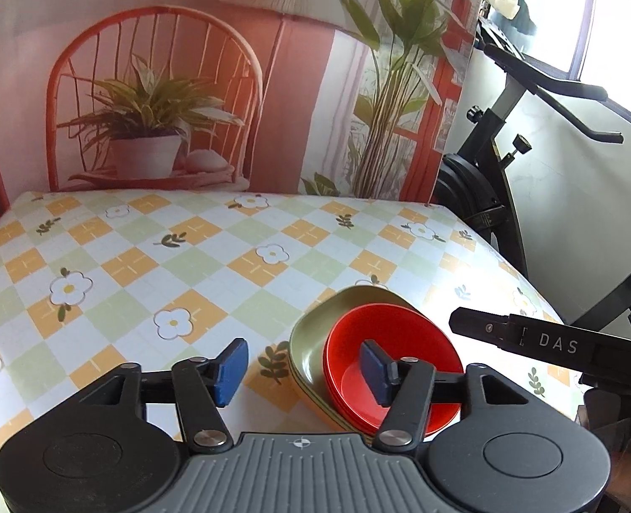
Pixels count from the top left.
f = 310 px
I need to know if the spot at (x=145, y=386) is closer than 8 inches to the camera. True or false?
True.
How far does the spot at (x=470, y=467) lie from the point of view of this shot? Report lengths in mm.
45
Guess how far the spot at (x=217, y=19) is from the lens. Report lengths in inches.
15.6
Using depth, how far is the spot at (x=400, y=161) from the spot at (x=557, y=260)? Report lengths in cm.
66.1
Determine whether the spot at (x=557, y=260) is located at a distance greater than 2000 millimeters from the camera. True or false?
False.
